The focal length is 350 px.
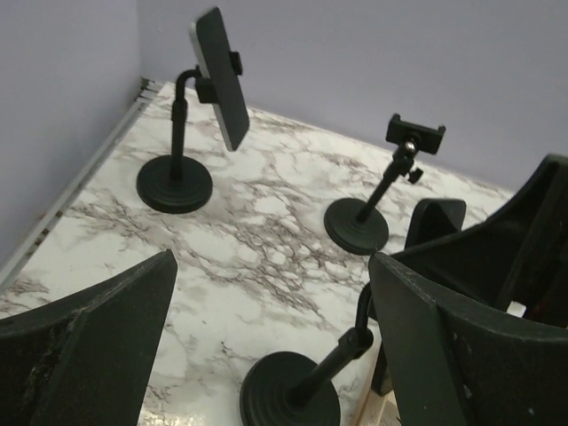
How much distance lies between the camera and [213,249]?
1.590 ft

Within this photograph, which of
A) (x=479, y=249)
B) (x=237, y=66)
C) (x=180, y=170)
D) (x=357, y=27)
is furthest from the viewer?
(x=357, y=27)

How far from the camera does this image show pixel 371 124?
731mm

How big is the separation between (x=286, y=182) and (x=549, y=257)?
479 millimetres

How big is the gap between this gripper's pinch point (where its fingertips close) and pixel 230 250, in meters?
0.350

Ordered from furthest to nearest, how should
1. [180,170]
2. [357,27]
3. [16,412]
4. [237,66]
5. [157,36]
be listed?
[157,36]
[357,27]
[180,170]
[237,66]
[16,412]

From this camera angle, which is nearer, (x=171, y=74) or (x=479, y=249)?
(x=479, y=249)

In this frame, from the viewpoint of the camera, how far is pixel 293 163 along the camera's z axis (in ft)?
2.120

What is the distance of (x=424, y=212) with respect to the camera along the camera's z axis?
216mm

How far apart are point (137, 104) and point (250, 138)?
0.230m

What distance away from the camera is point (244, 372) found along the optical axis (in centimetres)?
39.4

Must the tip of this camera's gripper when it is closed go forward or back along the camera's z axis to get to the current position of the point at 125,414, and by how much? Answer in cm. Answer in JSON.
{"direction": "back", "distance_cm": 4.6}

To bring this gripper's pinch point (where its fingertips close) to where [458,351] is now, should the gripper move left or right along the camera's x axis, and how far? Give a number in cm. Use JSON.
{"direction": "right", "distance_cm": 4.3}

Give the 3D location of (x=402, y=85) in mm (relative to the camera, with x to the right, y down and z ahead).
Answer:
(222, -252, 660)

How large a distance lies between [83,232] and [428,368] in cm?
46.8

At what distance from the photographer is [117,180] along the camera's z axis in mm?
514

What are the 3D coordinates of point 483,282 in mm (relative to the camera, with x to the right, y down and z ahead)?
(104, 34, 181)

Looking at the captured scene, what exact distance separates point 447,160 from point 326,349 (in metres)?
0.538

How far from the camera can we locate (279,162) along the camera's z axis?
63.8cm

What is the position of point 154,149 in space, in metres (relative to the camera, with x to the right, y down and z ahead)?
(-0.218, -0.112, 0.575)

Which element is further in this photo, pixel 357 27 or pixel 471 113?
pixel 471 113

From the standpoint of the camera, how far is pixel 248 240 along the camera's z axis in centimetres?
51.2

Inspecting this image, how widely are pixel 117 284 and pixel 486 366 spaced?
9.7cm

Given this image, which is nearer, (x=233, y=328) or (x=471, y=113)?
(x=233, y=328)

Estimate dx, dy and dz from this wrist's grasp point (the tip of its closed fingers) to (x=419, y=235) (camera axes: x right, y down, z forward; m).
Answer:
(0.091, -0.007, 0.071)

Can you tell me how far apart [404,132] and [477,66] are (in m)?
0.284

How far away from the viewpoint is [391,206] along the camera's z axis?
646 millimetres
